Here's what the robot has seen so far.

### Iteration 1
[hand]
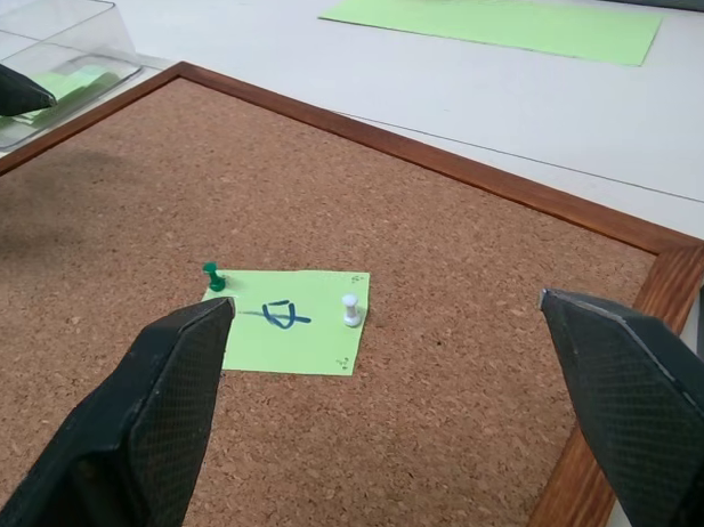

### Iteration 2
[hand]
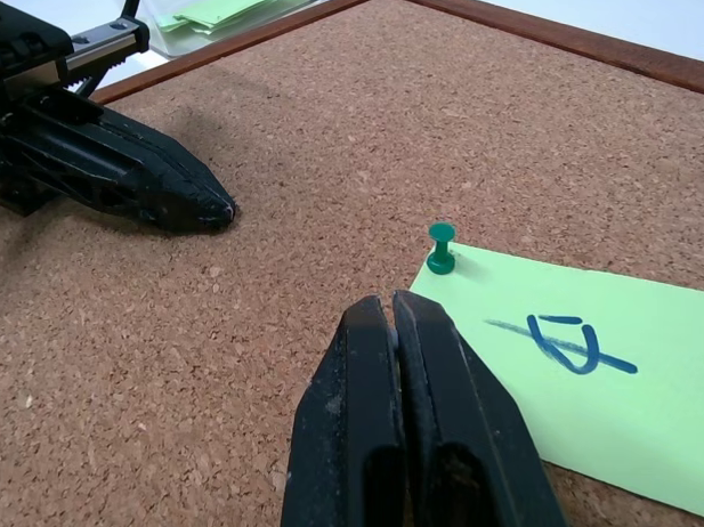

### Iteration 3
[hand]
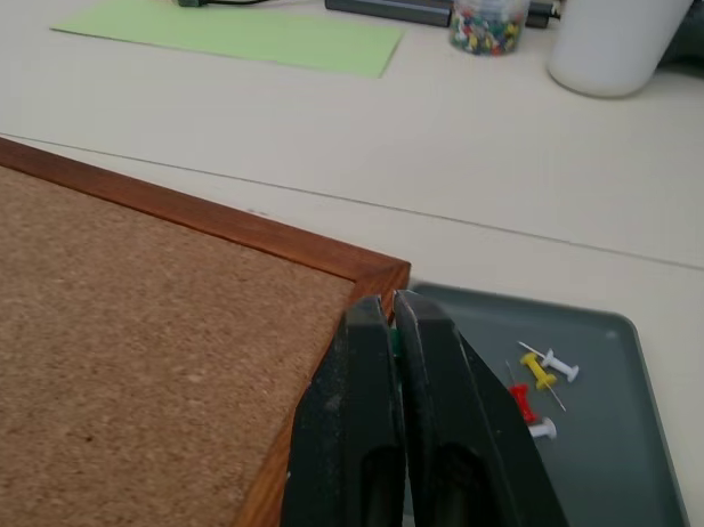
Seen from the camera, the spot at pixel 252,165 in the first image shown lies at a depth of 271 mm.
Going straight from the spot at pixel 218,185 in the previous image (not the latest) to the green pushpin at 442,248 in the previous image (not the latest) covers 78 mm.
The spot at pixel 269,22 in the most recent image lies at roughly 403 mm from the camera.
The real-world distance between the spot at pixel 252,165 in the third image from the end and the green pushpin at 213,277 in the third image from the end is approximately 93 mm.
